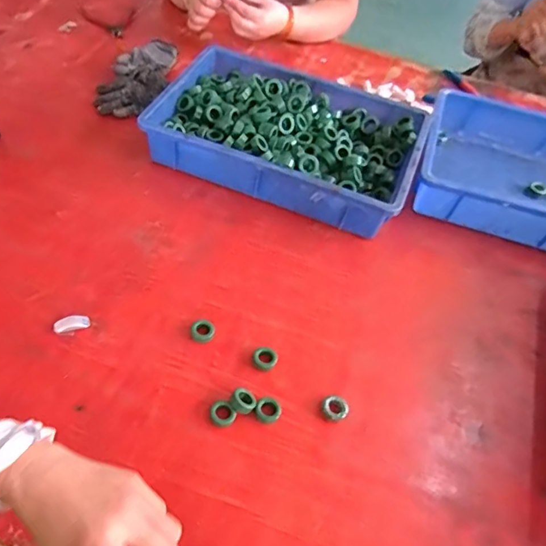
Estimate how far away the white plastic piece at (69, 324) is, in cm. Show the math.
Edges: (52, 329), (89, 319)
True span: about 5.1 cm
Apparent span = sqrt((89 - 52)^2 + (329 - 319)^2) = 38 px
Focal length: about 450 px
Distance = focal length * true span / apparent span = 450 * 5.1 / 38 = 60.4 cm
